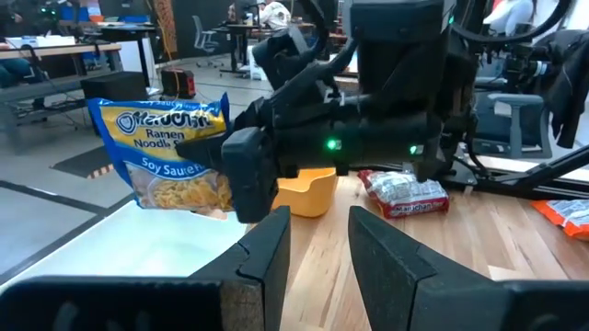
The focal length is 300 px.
If a laser dot intended for the blue-fronted noodle packet near (144, 127) fell on the red Maruchan noodle packet near (406, 198), would the dot be off to the left or right of where it should be? Format: JSON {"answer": "right"}
Which is horizontally closer to the image's left edge, the red Maruchan noodle packet near (406, 198) or the blue-fronted noodle packet near (144, 127)? Format: JSON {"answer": "the blue-fronted noodle packet"}
Pulling a blind down over this picture from the top, which disappears first: the red Maruchan noodle packet near (406, 198) or the blue-fronted noodle packet near (144, 127)? Format: JSON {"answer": "the blue-fronted noodle packet"}
Relative to the blue-fronted noodle packet near (144, 127), does the red Maruchan noodle packet near (406, 198) belong to the background or the foreground of the shot? Format: JSON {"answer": "the background"}
